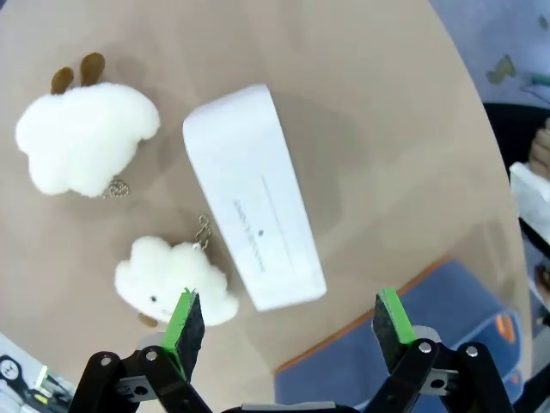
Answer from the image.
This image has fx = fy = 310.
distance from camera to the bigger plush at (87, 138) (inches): 6.5
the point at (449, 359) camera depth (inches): 3.4
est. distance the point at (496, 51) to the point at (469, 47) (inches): 6.7
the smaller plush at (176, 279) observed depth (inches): 8.6
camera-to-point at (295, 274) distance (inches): 7.2
